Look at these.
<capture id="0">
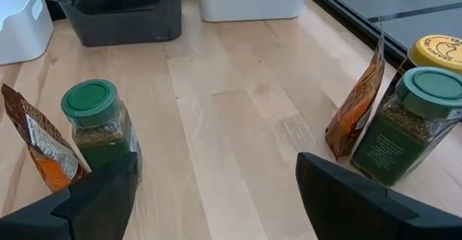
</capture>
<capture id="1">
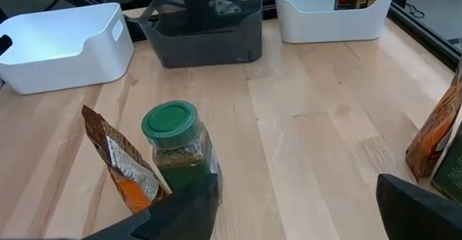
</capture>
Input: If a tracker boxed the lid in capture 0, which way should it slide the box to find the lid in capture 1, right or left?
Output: Right
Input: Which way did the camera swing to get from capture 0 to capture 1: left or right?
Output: Left
